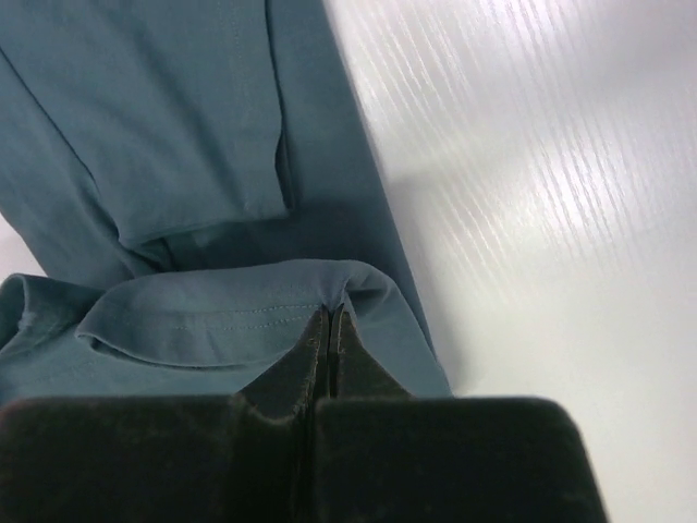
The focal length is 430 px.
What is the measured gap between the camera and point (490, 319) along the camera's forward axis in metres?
0.23

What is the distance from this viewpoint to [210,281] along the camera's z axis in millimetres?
174

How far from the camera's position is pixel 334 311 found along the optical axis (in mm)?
148

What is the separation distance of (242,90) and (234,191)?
4.8 centimetres

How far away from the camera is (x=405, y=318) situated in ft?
0.68

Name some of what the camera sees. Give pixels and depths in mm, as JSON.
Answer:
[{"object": "stitched hem", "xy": [218, 321], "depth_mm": 174}]

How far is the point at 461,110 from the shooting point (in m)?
0.19

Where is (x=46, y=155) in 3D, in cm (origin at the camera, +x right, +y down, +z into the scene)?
(-16.5, -5.9, 22.8)

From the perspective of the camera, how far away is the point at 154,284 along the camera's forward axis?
182 mm

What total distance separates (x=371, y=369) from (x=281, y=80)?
153 mm

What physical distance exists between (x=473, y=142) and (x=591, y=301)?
10.4 cm

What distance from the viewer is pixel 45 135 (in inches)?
8.75

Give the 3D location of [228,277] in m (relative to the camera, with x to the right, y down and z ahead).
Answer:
(-0.050, 0.005, 0.174)

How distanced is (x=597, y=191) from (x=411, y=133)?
0.09 meters

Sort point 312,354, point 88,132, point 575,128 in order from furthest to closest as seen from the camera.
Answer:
point 88,132 > point 575,128 > point 312,354

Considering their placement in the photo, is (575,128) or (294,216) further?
(294,216)

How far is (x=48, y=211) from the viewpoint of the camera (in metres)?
0.24

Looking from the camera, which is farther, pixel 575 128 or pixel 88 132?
pixel 88 132
